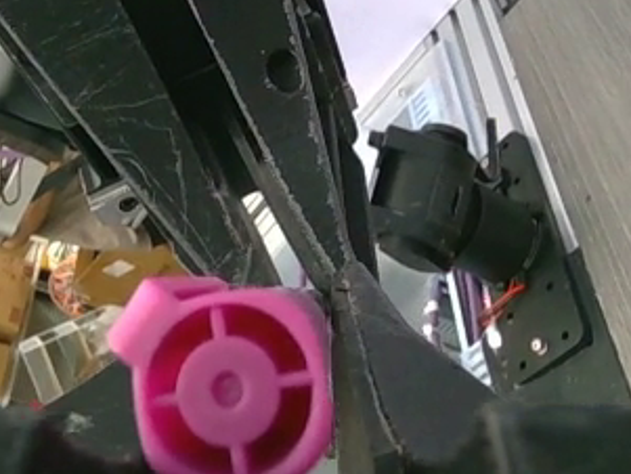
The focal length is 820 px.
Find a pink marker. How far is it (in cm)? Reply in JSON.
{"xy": [233, 407], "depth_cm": 7.1}
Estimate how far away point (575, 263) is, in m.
0.555
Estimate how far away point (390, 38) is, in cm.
85.8
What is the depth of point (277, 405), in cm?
7.3
